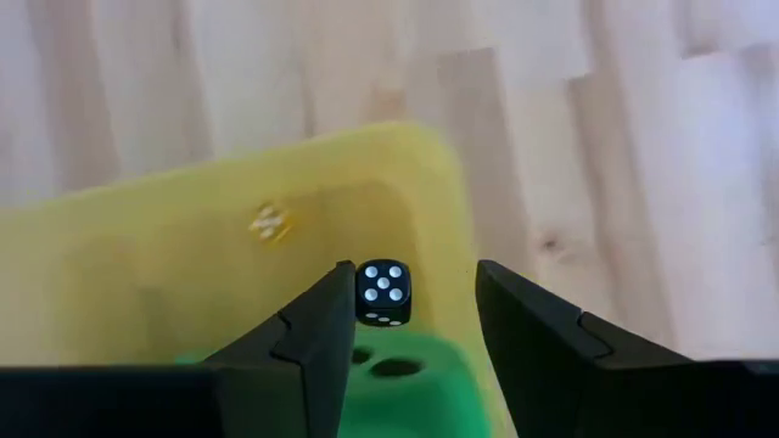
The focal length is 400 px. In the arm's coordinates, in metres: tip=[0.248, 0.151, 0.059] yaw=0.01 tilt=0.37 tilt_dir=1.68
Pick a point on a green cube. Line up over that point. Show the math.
Green cube: at (390, 364)
Spot straight below the gripper: (418, 259)
Error right in the image ≈ -0.012 m
Error up in the image ≈ -0.043 m
Image right, in the arm's axes = (cos(yaw), sin(yaw)) = (cos(0.01), sin(0.01)) = (1.000, 0.010)
Image up, in the arm's axes = (-sin(yaw), cos(yaw)) = (-0.010, 1.000)
Move = error right · image right + error up · image up = -0.012 · (1.000, 0.010) + (-0.043) · (-0.010, 1.000) = (-0.012, -0.043) m
New position = tip + move = (0.248, 0.151) + (-0.012, -0.043) = (0.236, 0.108) m
Distance to move = √((-0.012)² + (-0.043)²) = 0.045 m
Lined up before moving (within 0.02 m)? 0.045 ≥ 0.02, so no
